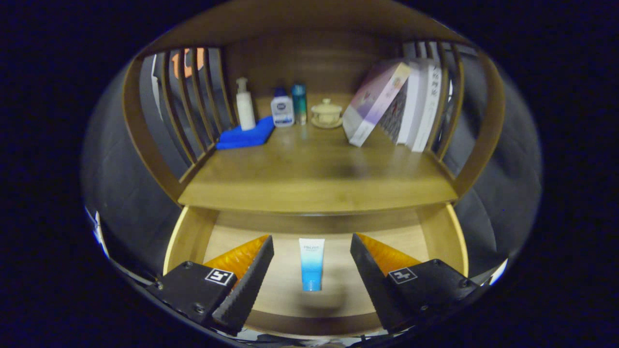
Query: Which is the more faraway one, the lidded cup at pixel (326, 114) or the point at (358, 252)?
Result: The lidded cup at pixel (326, 114)
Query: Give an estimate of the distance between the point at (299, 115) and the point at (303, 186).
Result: About 28.3 centimetres
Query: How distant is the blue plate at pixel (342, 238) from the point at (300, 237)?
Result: The camera can't see the blue plate from here.
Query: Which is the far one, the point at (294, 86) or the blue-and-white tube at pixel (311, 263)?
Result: The point at (294, 86)
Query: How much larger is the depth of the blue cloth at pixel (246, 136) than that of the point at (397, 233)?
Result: About 8.0 centimetres
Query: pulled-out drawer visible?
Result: Yes
